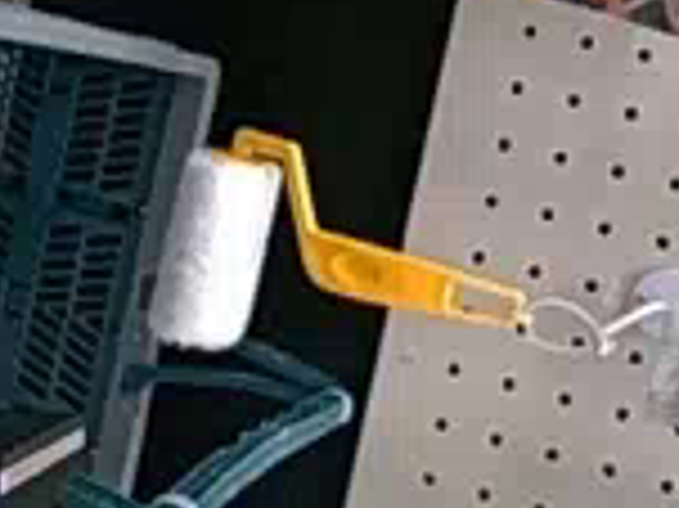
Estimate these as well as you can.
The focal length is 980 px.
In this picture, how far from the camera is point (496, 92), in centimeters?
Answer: approx. 47.8cm
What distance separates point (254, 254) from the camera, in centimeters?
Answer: approx. 44.0cm
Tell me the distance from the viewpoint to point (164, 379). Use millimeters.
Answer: approx. 540mm
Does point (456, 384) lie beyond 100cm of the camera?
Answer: nope
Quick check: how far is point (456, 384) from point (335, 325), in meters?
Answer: approx. 0.075m
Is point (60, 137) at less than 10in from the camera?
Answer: nope
